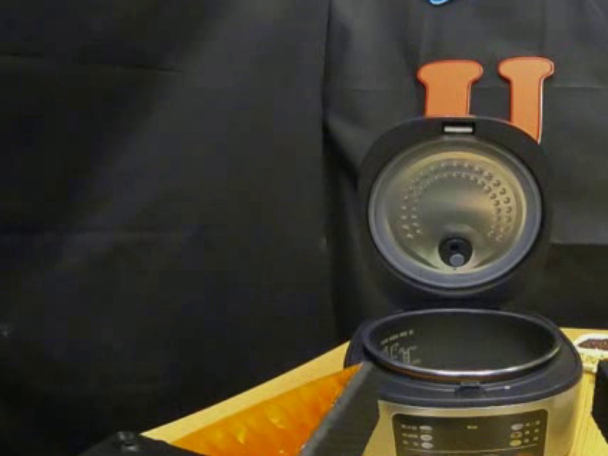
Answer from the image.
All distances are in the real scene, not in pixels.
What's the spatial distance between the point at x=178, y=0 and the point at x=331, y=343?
100.0 centimeters
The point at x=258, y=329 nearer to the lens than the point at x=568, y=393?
no
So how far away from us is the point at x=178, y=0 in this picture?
86.0 centimeters
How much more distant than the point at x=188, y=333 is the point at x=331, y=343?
23.2 centimeters
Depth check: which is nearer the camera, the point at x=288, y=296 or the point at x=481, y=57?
the point at x=481, y=57
